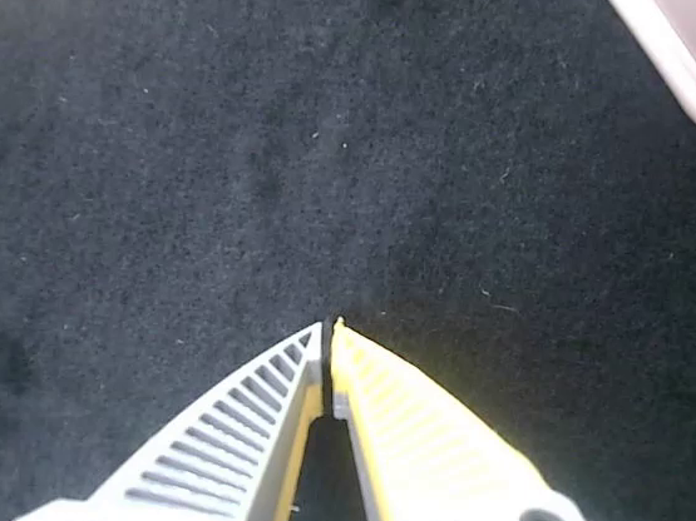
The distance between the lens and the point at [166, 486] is 78 millimeters.
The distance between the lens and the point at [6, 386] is 138 millimeters.
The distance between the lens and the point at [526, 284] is 138 millimeters.
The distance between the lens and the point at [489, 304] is 138 millimeters.
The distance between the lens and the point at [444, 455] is 82 millimeters.
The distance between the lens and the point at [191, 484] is 79 millimeters.
